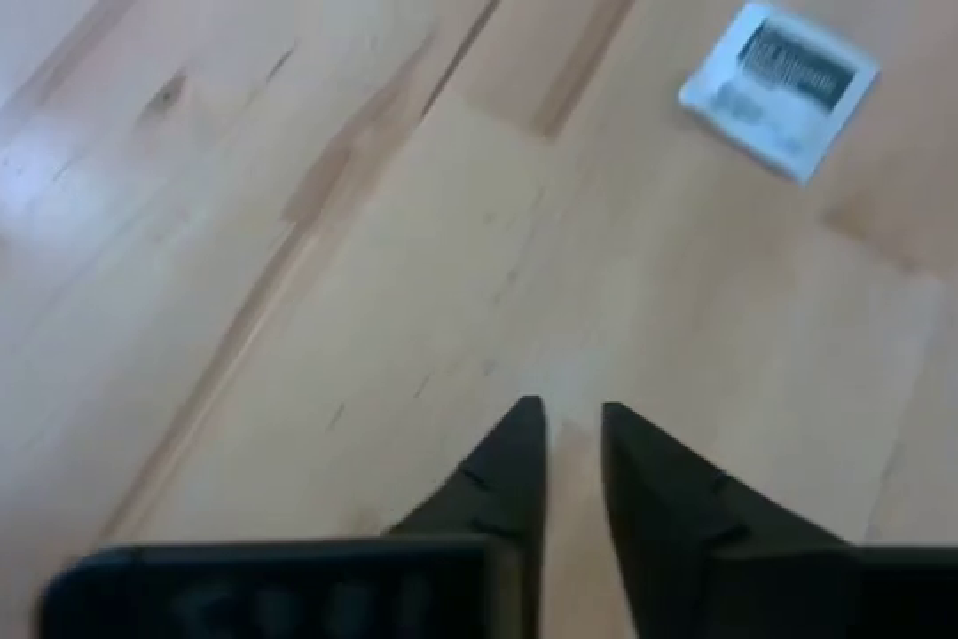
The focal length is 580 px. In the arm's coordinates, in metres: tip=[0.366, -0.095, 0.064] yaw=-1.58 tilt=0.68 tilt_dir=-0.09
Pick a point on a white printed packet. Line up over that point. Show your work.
White printed packet: pixel (779, 82)
Where the gripper would land: (550, 456)
Offset right in the picture ~ 0.080 m
Offset up in the picture ~ 0.125 m
Picture right, in the arm's axes = (cos(yaw), sin(yaw)) = (cos(-1.58), sin(-1.58)) = (-0.009, -1.000)
Picture up, in the arm's axes = (-sin(yaw), cos(yaw)) = (1.000, -0.009)
Move = offset right * picture right + offset up * picture up = 0.080 * (-0.009, -1.000) + 0.125 * (1.000, -0.009) = (0.124, -0.081) m
New position = tip + move = (0.366, -0.095) + (0.124, -0.081) = (0.490, -0.176) m
Distance to move = sqrt(0.124**2 + (-0.081)**2) = 0.148 m
Lined up already (within 0.02 m)? 0.148 >= 0.02, so no
